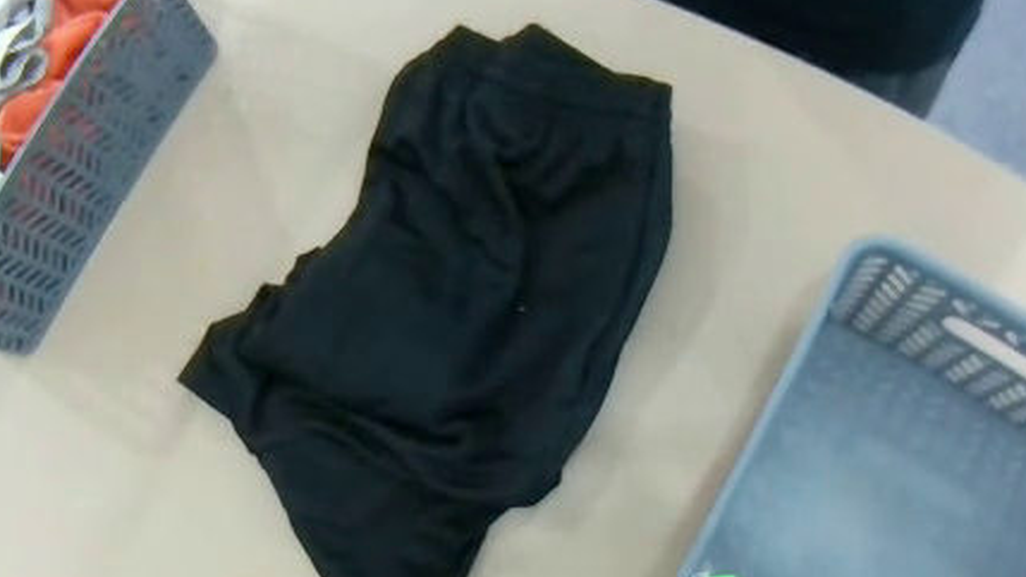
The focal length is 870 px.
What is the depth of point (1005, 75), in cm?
134.4
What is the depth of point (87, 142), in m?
0.515
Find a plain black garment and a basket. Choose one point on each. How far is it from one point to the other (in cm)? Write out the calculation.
Plain black garment: pixel (414, 386), depth ≈ 49.1 cm
Basket: pixel (89, 147), depth ≈ 52.0 cm
Offset across the image ≈ 27.6 cm
Depth offset = 52.0 - 49.1 = 2.9 cm
Distance = √(offset across the image² + depth offset²) = √(27.6² + 2.9²) = 27.8 cm
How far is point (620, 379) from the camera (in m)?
0.518
